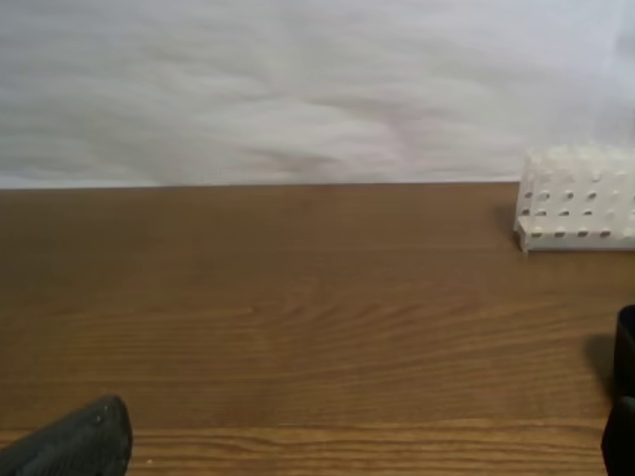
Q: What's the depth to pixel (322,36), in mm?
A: About 556 millimeters.
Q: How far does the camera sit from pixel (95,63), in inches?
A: About 23.5 inches.
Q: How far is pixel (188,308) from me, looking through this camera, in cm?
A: About 42.2 centimeters.
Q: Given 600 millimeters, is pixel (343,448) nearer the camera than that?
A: Yes.
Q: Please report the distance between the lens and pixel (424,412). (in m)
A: About 0.306 meters.
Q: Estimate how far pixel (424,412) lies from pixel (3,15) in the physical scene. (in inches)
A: About 24.3 inches.
